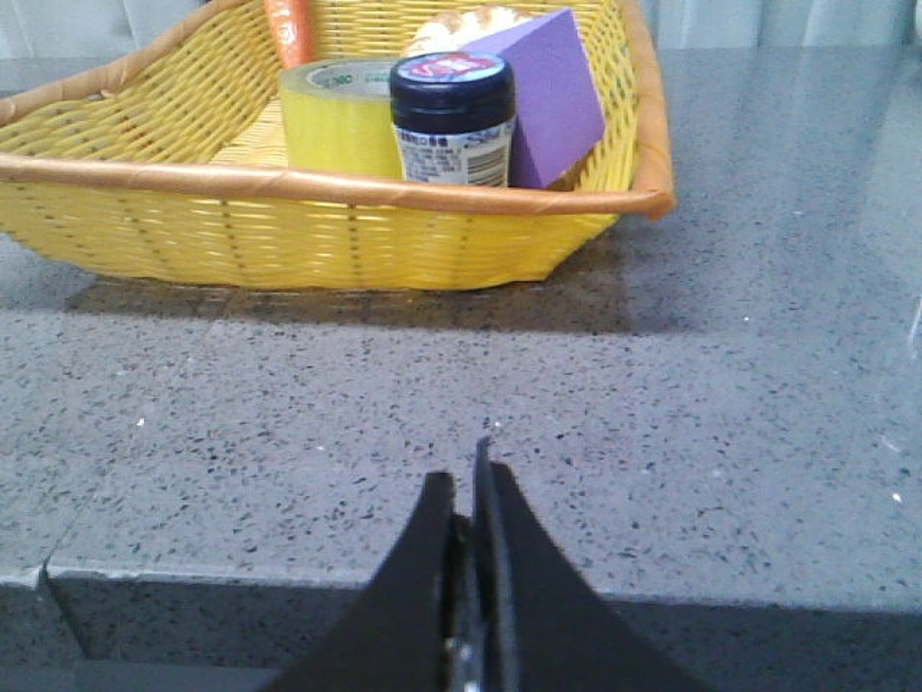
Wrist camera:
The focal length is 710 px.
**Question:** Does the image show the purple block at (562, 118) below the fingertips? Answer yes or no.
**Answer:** No.

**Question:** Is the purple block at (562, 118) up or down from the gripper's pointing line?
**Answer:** In the gripper's frame, the vertical direction toward the purple block at (562, 118) is up.

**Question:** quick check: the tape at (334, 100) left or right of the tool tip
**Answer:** My answer: left.

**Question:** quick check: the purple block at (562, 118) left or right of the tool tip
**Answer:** My answer: right.

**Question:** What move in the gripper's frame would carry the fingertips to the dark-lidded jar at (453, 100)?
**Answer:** Move the gripper 6 millimetres to the left, 58 millimetres up and 169 millimetres forward.

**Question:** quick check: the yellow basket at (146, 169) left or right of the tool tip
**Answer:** My answer: left.

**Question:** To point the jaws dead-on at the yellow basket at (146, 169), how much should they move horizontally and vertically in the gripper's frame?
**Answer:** The in-plane displacement from the gripper axis to the yellow basket at (146, 169) amounts to 110 millimetres to the left and 36 millimetres up.

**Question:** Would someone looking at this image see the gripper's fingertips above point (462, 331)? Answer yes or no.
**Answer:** No.

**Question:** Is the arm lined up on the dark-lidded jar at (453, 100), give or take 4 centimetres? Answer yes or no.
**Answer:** No

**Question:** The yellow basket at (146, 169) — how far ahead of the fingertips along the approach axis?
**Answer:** About 149 millimetres.

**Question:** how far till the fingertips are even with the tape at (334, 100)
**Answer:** 258 millimetres ahead.

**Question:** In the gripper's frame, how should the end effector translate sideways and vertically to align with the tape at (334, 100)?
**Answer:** Aligning the claw with the tape at (334, 100) in the tool frame takes 63 millimetres to the left and 54 millimetres up.

